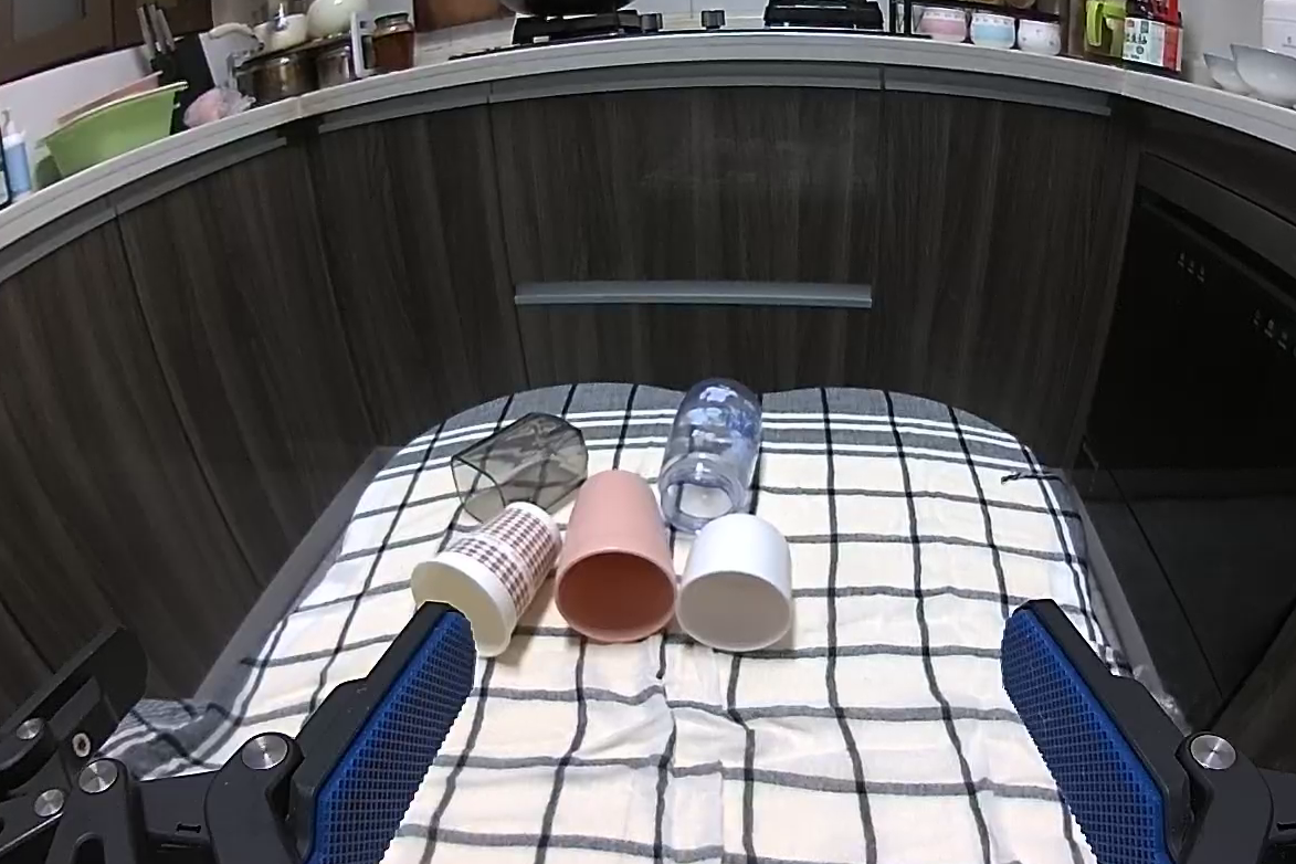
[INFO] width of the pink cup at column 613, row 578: 64 mm
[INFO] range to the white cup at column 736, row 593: 381 mm
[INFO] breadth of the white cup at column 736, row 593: 62 mm
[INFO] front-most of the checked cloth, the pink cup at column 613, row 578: The checked cloth
